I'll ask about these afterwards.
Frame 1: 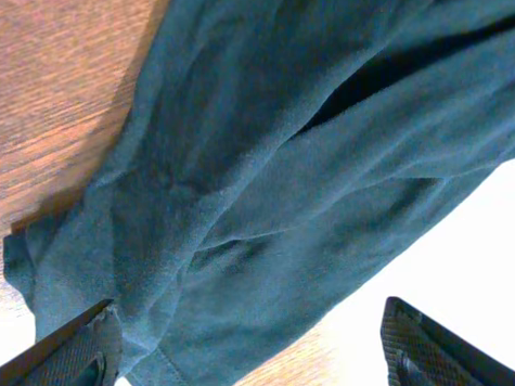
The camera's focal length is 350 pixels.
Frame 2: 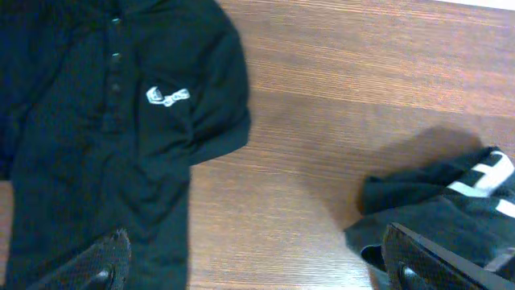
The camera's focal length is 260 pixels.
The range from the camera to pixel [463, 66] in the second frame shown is 14 inches.
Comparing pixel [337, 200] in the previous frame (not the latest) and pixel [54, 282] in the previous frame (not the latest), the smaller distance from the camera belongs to pixel [54, 282] in the previous frame (not the latest).
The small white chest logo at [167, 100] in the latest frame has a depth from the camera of 12 inches.
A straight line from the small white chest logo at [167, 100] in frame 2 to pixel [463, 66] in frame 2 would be 16 inches long.
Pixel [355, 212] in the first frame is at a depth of 9 inches.
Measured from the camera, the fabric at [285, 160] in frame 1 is 8 inches away.
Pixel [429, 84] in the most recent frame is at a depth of 14 inches.
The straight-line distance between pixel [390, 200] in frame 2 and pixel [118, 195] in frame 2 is 13 inches.
